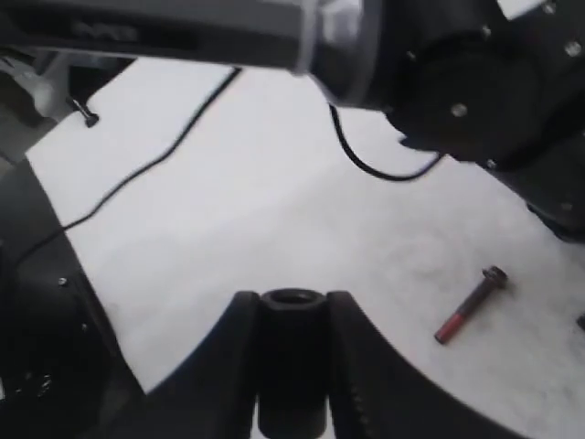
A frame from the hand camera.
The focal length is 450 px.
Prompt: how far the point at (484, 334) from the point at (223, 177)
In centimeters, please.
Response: 31.6 centimeters

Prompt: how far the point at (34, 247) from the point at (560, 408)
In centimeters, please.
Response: 58.7 centimeters

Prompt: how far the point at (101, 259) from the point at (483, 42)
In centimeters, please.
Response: 47.5 centimeters

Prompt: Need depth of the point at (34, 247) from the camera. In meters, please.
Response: 0.579 meters

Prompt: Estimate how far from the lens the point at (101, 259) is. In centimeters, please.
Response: 52.8 centimeters

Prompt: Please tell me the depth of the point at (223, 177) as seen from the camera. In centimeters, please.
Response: 52.3 centimeters

